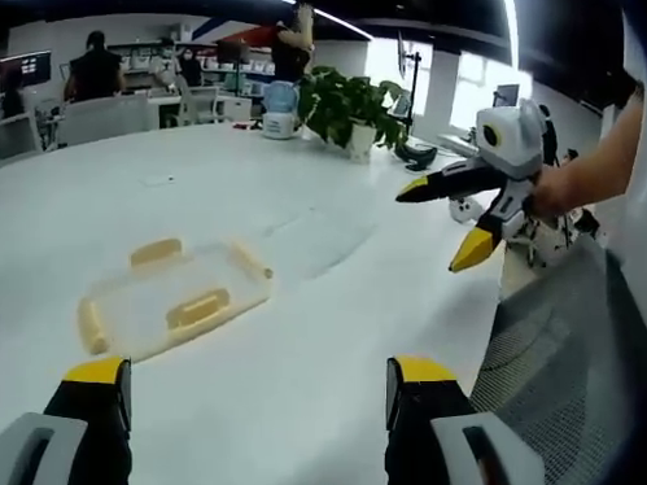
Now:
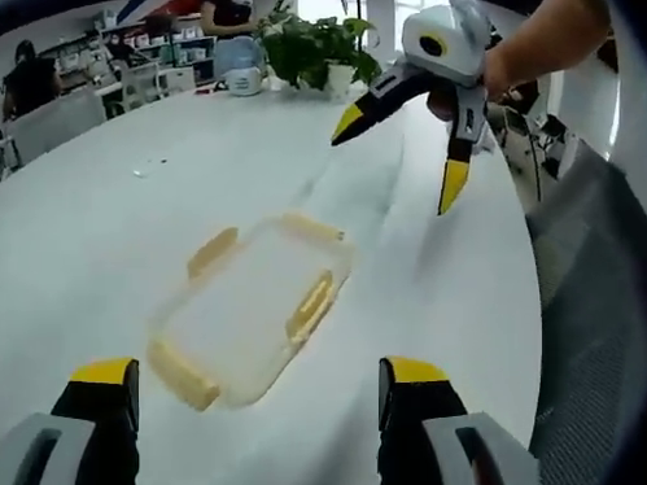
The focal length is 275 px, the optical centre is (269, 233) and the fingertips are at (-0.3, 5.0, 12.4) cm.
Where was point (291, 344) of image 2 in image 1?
[171, 332]
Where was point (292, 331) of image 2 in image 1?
[173, 322]
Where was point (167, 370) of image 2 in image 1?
[84, 319]
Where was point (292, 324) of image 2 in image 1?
[172, 317]
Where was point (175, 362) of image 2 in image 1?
[90, 315]
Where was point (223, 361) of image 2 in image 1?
[121, 328]
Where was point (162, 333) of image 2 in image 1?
[96, 298]
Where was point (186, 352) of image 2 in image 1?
[102, 314]
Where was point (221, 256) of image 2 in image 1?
[162, 259]
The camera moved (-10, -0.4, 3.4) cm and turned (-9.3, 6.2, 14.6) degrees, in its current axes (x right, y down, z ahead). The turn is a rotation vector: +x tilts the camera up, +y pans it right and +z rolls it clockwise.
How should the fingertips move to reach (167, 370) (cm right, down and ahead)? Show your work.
Match in image 1: (84, 319)
Lens distortion: too large to triangulate
Depth: about 16.7 cm
Right of the camera: about -7.2 cm
Down from the camera: about 9.6 cm
From the fingertips = (right, down, depth) - fingertips = (-7.2, 9.6, 16.7) - (-0.3, 5.0, 12.4) = (-6.9, 4.6, 4.3) cm
Between the fingers? no
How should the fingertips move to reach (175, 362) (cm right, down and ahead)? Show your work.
Match in image 1: (90, 315)
Lens distortion: too large to triangulate
Depth: about 16.8 cm
Right of the camera: about -6.5 cm
Down from the camera: about 9.0 cm
From the fingertips = (right, down, depth) - fingertips = (-6.5, 9.0, 16.8) - (-0.3, 5.0, 12.4) = (-6.2, 4.0, 4.4) cm
Between the fingers? no
